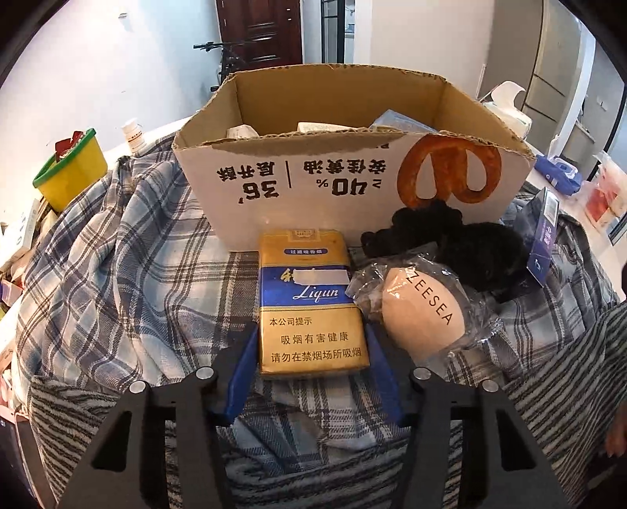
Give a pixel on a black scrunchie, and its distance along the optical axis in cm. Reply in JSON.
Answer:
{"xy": [470, 243], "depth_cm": 10.7}

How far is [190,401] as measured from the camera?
5.9 cm

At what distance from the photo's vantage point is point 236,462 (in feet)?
0.27

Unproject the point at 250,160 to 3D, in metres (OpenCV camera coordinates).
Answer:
(-0.030, -0.050, 0.105)

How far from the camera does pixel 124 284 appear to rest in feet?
0.39

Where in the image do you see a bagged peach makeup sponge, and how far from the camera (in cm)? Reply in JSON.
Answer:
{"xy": [423, 317], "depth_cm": 9.4}

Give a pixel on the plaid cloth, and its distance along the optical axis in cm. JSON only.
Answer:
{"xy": [118, 266], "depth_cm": 12.1}

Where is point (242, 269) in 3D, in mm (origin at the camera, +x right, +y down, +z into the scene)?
(-49, 4, 164)

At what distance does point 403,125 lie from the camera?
0.506ft

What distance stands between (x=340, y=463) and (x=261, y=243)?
129 mm

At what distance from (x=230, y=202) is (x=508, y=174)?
0.547ft

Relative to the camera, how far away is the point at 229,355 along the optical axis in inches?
3.43

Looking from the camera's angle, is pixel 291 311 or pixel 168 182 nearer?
pixel 291 311

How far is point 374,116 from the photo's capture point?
7.66 inches

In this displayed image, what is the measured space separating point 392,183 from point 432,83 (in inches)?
5.85

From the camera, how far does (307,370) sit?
0.335 ft

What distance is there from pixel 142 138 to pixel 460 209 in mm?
468

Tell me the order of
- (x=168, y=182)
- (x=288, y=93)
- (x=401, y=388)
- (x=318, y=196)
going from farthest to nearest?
(x=168, y=182) → (x=288, y=93) → (x=318, y=196) → (x=401, y=388)

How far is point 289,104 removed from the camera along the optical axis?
18.6cm

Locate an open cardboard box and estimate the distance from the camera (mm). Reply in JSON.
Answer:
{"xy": [353, 172], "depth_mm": 114}

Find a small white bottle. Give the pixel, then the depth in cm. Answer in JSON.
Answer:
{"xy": [133, 135], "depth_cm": 27.9}

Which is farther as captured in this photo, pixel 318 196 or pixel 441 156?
pixel 318 196
